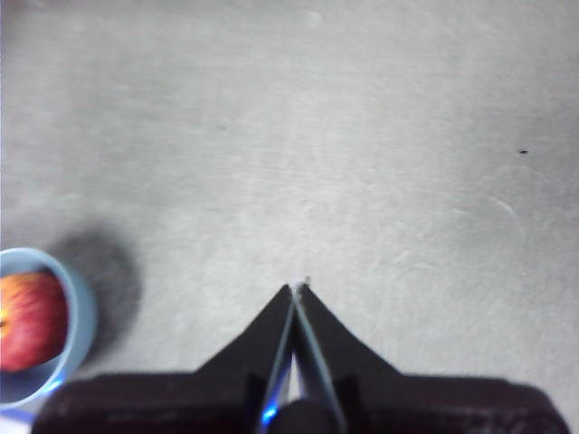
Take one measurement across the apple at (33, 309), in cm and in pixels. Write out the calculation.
Real size ≈ 7.0 cm
Edge pixels: (33, 273), (33, 365)
Size in the image = 365 − 273 = 92 px
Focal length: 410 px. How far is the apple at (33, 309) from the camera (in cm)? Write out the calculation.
Depth = focal length × real size ÷ size in the image = 410 × 7.0 ÷ 92 = 31.2 cm
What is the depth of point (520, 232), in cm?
30.3
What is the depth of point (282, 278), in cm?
33.4
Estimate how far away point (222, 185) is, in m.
0.362
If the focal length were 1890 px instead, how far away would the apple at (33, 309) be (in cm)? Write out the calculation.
Depth = focal length × real size ÷ size in the image = 1890 × 7.0 ÷ 92 = 143.8 cm
